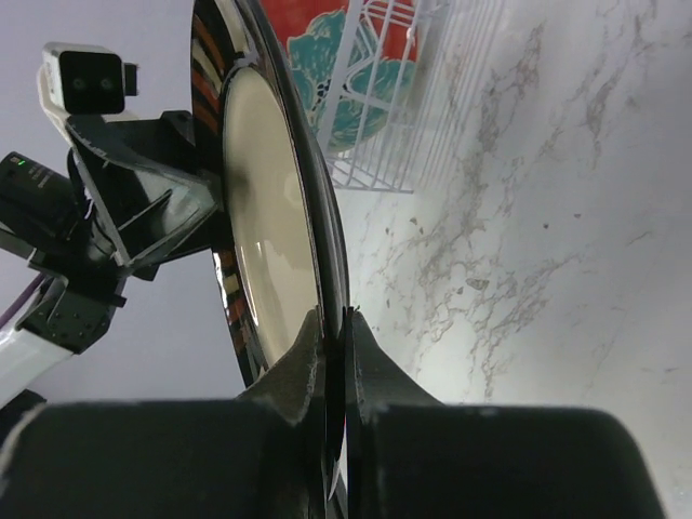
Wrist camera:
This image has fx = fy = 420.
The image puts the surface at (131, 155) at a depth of 25 cm.
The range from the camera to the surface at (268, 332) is 25 cm.
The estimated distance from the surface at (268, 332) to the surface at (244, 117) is 12 cm.
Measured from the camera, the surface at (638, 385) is 19 cm away.
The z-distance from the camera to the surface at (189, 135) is 29 cm.
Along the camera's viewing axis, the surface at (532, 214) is 27 cm out.
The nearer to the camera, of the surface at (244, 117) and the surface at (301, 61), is the surface at (244, 117).
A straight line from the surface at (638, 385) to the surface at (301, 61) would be 41 cm long.
